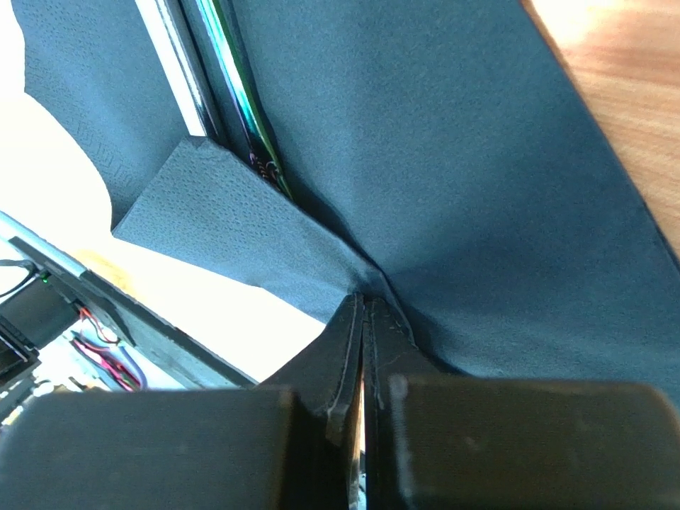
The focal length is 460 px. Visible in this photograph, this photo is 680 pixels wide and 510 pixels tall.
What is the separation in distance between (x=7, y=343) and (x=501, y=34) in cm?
54.0

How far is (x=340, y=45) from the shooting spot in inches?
3.58

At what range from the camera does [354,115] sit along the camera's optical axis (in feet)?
0.331

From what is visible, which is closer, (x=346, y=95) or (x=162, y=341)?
(x=346, y=95)

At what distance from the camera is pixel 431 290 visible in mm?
126

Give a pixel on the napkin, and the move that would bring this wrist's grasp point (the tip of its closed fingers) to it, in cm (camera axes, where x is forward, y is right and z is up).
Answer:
(513, 191), offset (-6.0, 2.7, 2.9)

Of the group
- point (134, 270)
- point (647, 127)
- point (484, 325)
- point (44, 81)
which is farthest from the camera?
point (134, 270)

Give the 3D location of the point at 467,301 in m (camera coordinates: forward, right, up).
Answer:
(0.120, 0.034, -0.012)

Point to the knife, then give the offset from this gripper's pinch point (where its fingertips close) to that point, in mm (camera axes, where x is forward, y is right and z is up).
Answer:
[171,64], offset (-27, -52, 67)

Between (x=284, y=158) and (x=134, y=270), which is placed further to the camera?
(x=134, y=270)

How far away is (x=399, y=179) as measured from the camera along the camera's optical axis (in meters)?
0.106

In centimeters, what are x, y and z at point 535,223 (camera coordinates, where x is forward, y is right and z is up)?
(9.0, 4.0, 0.6)

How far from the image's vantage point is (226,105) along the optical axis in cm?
12.8

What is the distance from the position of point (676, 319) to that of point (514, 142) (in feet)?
0.152

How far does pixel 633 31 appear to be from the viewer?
0.199ft

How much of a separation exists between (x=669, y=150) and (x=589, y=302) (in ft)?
0.123

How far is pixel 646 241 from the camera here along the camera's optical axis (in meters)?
0.078

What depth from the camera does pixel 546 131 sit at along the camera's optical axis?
0.077 metres

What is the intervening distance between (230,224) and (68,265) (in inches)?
14.77
